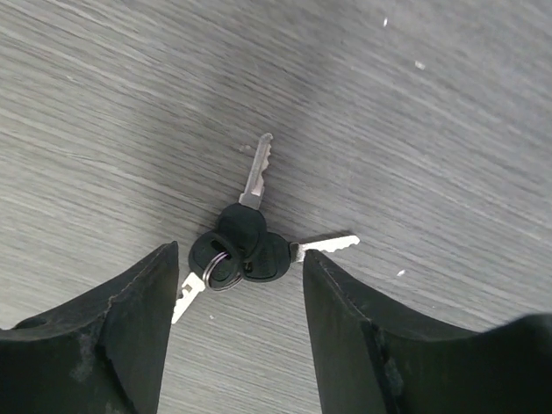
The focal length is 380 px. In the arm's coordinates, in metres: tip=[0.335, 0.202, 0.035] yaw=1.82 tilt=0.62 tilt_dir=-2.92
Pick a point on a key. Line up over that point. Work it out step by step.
Key: pixel (266, 268)
Where the gripper would land: (236, 244)
Gap right in the picture ≈ 0.013 m
Gap up in the picture ≈ -0.014 m
Picture right, in the arm's axes = (cos(yaw), sin(yaw)) = (cos(1.82), sin(1.82)) = (-0.247, 0.969)
Picture up, in the arm's axes = (-sin(yaw), cos(yaw)) = (-0.969, -0.247)
Move = gap right · picture right + gap up · picture up = 0.013 · (-0.247, 0.969) + (-0.014) · (-0.969, -0.247) = (0.010, 0.016) m
New position = tip + move = (0.335, 0.202) + (0.010, 0.016) = (0.345, 0.218) m
Length of the move = √(0.010² + 0.016²) = 0.019 m
Lined up before moving (within 0.02 m)? 0.019 < 0.02, so yes
